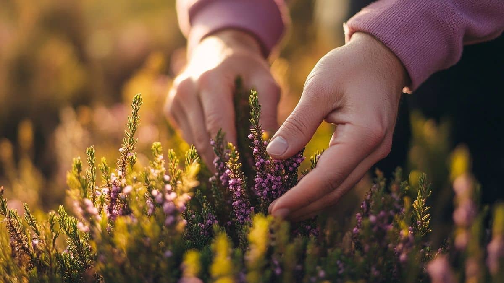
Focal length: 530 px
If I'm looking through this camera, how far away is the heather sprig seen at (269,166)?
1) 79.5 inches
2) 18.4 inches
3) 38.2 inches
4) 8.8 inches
2) 18.4 inches
